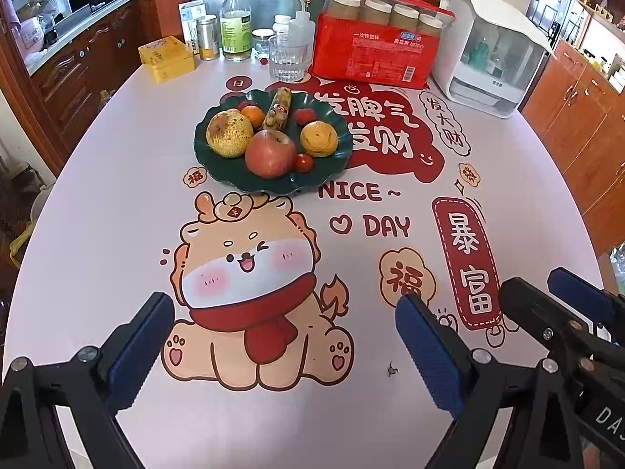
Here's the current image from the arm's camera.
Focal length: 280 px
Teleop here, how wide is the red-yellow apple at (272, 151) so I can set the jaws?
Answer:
I'd say 64 mm.
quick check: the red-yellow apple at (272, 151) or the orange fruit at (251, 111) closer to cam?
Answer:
The red-yellow apple is closer to the camera.
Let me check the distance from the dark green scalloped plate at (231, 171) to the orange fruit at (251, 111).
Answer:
The distance is about 106 mm.
